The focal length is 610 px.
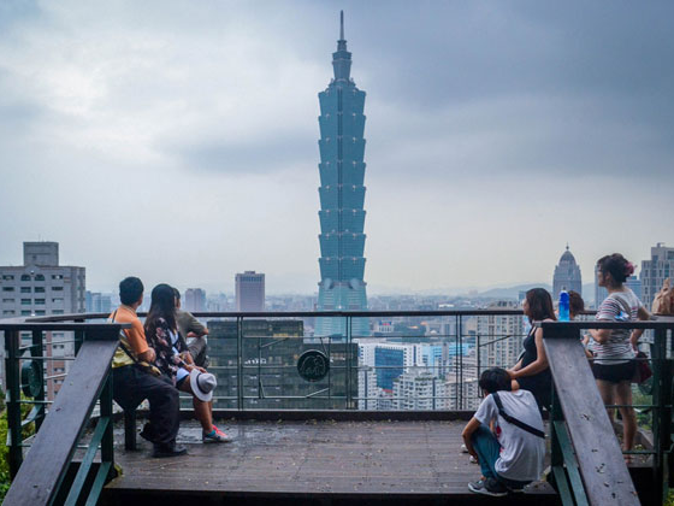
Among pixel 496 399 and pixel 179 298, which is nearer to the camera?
pixel 496 399

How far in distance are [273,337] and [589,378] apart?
4.54 m

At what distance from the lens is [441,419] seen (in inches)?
243

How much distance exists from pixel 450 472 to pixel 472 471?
0.16 meters

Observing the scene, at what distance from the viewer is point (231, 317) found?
21.6 feet

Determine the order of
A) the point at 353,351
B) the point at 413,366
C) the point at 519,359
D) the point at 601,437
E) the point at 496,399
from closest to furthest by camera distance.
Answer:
1. the point at 601,437
2. the point at 496,399
3. the point at 519,359
4. the point at 413,366
5. the point at 353,351

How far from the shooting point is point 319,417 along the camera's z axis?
6242 millimetres

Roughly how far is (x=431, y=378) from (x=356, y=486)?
3474mm

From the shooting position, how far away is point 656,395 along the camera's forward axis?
3.84 meters

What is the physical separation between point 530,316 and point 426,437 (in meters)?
1.57

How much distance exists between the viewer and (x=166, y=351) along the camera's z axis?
16.7 ft

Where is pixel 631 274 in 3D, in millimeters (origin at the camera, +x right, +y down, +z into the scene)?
(2158, 155, 4453)

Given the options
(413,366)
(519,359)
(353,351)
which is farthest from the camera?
(353,351)

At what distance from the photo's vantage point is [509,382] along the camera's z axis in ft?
13.2

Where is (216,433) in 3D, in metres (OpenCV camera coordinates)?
(-1.07, 1.59, 5.37)

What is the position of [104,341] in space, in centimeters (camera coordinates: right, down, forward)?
(-143, 54, 373)

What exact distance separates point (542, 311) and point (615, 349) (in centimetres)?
58

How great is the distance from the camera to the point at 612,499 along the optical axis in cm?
280

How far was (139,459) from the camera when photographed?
479 cm

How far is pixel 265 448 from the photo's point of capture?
203 inches

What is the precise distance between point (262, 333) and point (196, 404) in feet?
9.23

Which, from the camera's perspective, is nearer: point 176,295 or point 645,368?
point 645,368

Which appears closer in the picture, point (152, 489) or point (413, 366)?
point (152, 489)
